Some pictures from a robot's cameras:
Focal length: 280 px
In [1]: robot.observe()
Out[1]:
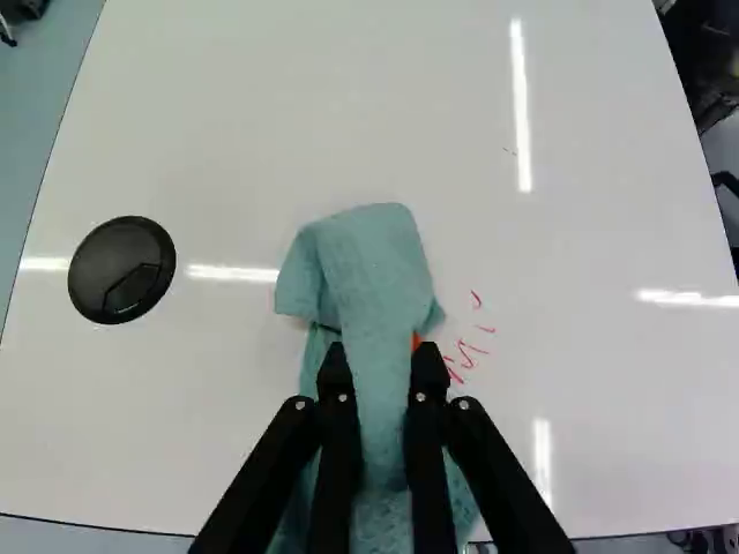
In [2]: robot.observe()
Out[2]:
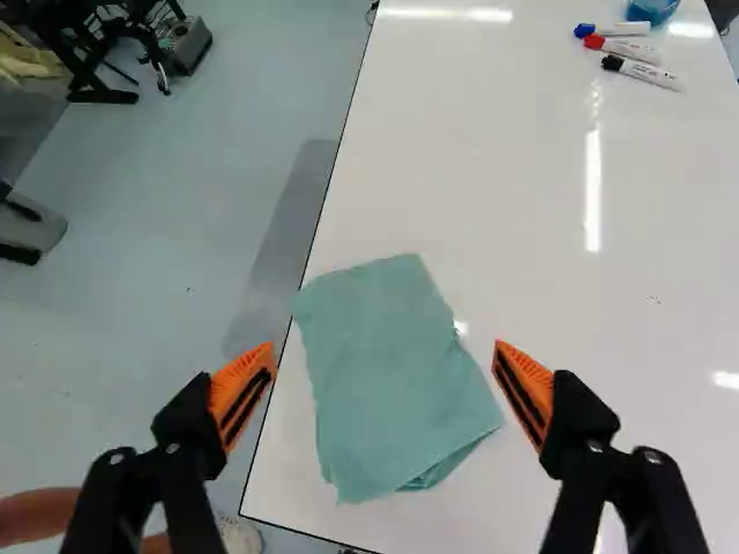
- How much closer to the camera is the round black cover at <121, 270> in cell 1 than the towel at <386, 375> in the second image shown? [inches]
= 3.5
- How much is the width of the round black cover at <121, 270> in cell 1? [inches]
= 3.1
